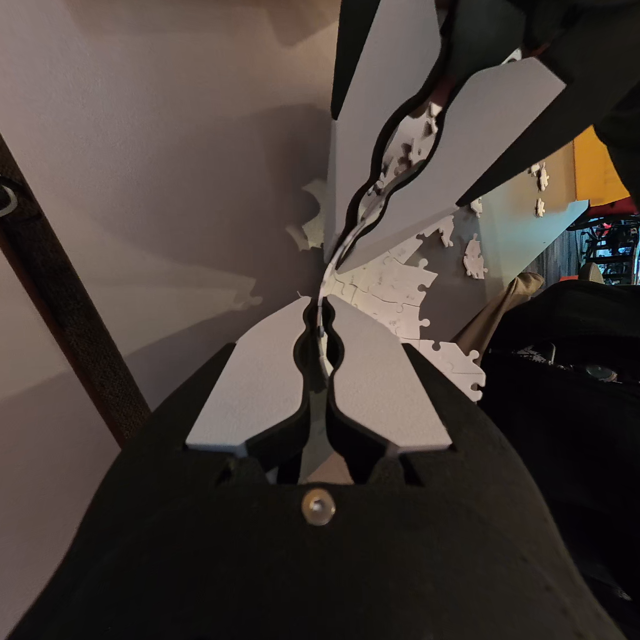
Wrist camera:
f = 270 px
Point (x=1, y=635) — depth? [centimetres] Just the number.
9.6
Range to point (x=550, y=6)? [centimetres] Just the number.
7.3
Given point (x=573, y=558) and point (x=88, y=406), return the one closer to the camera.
point (x=88, y=406)
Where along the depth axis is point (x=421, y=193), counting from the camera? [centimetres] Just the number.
10.6
